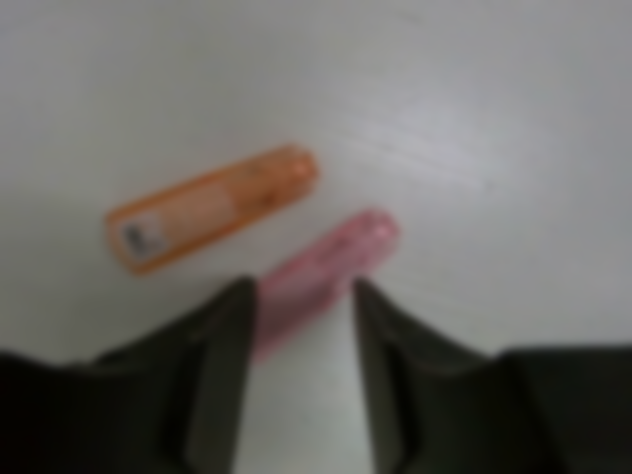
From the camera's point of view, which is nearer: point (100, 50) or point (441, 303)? Of point (441, 303) and point (100, 50), the one nearer the lens is point (100, 50).
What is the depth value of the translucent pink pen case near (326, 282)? The image puts the translucent pink pen case near (326, 282) at a depth of 0.161 m.
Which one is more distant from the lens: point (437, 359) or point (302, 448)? Of point (437, 359) and point (302, 448), the one sitting further away is point (302, 448).
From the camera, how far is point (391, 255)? Along the camera's viewing axis, point (391, 255) is 0.173 m out.
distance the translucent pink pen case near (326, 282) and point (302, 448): The distance of the translucent pink pen case near (326, 282) from point (302, 448) is about 0.081 m.
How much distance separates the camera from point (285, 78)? The distance between the lens and point (285, 78) is 0.160 m.
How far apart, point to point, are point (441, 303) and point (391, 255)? The actual distance between point (441, 303) and point (391, 255) is close to 0.034 m.
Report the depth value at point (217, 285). Along the camera's viewing axis, point (217, 285) is 0.165 m out.
